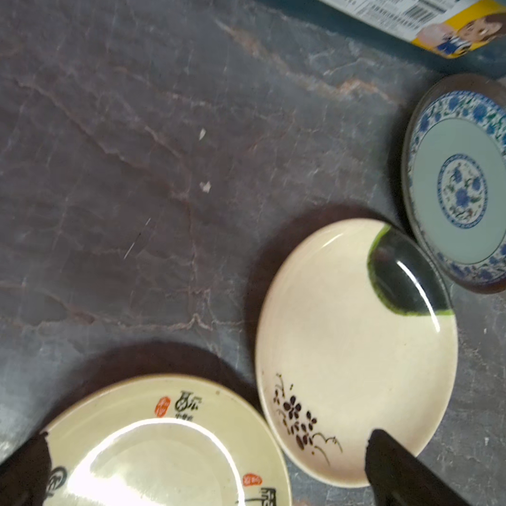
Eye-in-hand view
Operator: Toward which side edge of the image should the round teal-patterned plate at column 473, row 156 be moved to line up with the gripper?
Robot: left
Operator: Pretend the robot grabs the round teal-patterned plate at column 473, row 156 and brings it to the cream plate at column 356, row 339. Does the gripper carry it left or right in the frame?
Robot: left
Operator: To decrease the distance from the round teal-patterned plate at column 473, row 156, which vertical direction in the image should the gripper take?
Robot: up
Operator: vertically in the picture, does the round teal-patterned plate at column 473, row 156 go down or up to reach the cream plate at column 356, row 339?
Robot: down
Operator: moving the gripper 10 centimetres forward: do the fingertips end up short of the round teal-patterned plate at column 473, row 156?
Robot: yes
